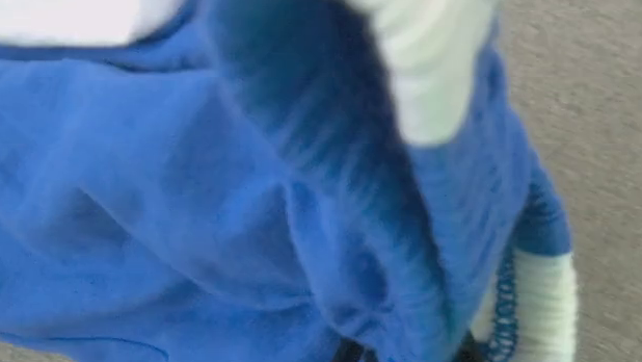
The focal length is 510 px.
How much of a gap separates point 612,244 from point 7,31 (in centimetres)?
21.2

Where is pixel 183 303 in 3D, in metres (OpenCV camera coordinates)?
(-0.038, 0.034, 0.147)

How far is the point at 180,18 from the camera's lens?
174 mm

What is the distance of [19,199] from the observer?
15.7 cm

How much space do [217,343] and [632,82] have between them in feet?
0.520

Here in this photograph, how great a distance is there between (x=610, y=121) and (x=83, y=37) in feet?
0.570

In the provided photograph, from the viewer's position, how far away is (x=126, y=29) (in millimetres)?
177

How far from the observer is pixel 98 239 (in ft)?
0.497

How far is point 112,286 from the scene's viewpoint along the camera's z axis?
0.153 metres

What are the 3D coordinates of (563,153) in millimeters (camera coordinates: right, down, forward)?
(81, -10, 164)

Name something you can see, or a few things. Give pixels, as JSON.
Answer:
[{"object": "gathered waistband", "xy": [411, 273]}]

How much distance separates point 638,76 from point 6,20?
0.214 metres

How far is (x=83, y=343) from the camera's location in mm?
171

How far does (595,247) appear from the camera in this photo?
0.156m

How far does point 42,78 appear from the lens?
0.168 meters
